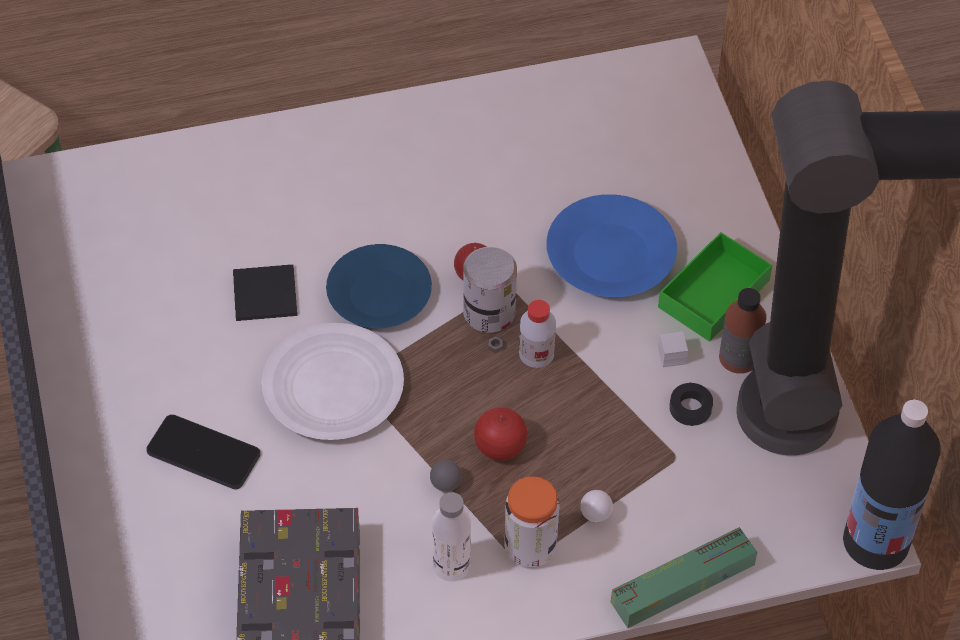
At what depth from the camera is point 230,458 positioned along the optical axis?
117.73 inches

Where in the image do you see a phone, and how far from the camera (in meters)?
(203,451), 2.997 meters

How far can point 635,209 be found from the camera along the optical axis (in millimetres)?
3239

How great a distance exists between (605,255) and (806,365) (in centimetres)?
43.1

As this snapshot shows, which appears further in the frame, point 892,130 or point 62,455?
point 62,455

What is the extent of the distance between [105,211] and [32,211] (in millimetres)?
107

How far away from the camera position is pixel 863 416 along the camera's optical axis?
10.455 feet

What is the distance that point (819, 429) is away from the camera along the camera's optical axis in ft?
9.819

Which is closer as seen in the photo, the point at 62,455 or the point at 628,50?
the point at 62,455

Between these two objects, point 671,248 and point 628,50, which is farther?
point 628,50

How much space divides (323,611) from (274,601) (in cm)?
6.4

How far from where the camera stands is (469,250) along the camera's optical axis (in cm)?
314.5

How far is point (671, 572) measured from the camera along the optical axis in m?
2.860

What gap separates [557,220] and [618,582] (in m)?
0.591

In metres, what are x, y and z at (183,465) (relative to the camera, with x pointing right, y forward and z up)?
(-0.399, 2.983, -0.196)

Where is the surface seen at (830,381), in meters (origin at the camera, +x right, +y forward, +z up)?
(0.461, 2.913, -0.081)

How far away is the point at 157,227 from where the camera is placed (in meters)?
3.234

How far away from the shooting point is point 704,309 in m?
3.150
